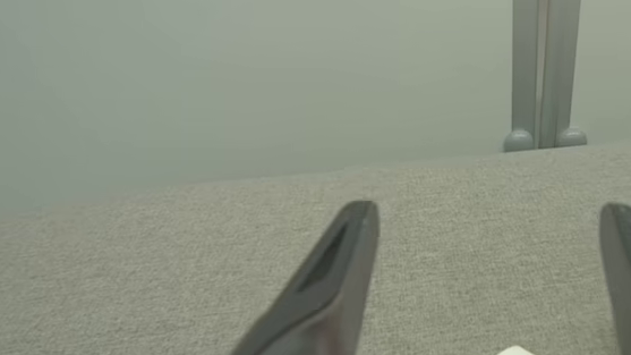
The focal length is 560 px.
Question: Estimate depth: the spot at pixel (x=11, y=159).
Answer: Around 762 millimeters.

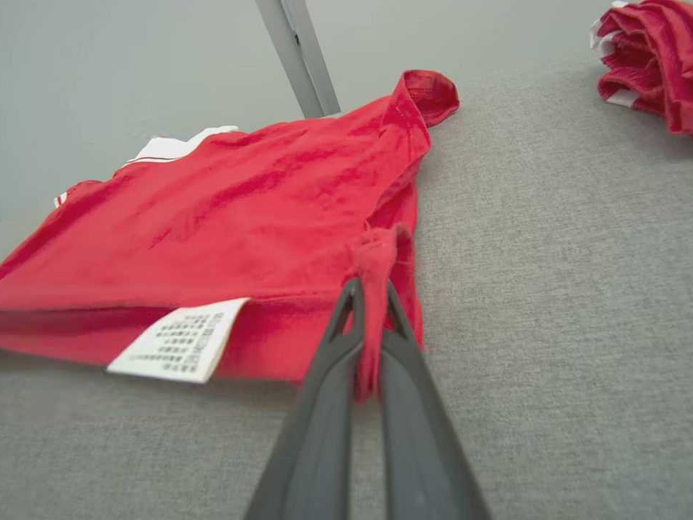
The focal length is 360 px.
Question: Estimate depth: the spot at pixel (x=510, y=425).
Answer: Around 122 millimeters.

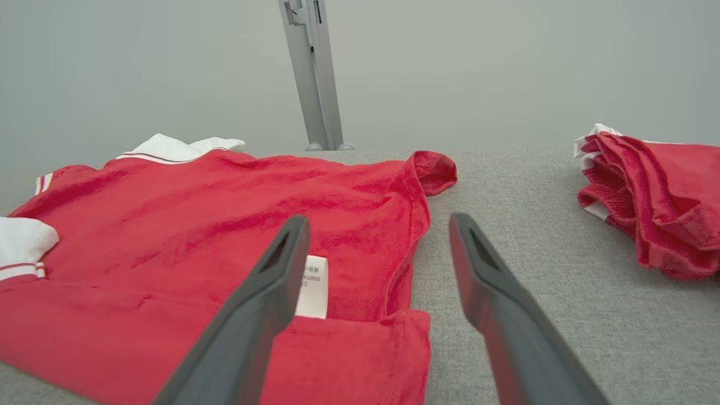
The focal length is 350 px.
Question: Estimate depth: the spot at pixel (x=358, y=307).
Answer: Around 202 millimeters.

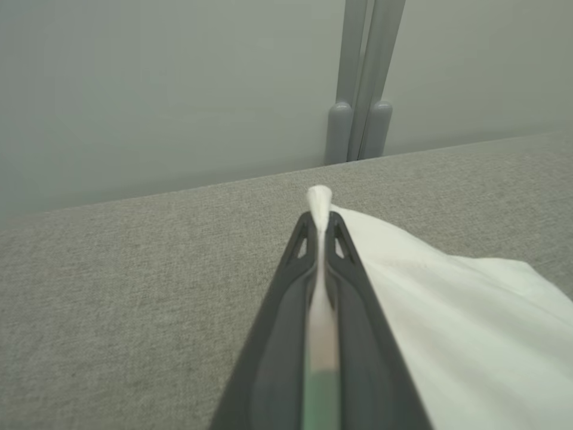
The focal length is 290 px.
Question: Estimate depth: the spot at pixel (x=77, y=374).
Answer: Around 122 millimeters.

